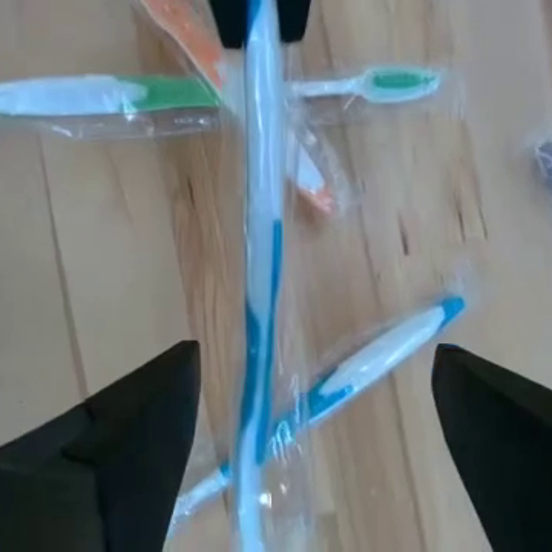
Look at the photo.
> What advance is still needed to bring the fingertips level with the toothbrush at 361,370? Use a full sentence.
The forward distance from the fingertips along the approach axis to the toothbrush at 361,370 is 8.0 centimetres.
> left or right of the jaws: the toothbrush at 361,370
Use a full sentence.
In this image, the toothbrush at 361,370 sits on the gripper's right.
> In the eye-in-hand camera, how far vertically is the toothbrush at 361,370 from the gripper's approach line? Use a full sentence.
According to the wrist camera, the toothbrush at 361,370 sits relative to the claw's center line at 5.0 centimetres down.
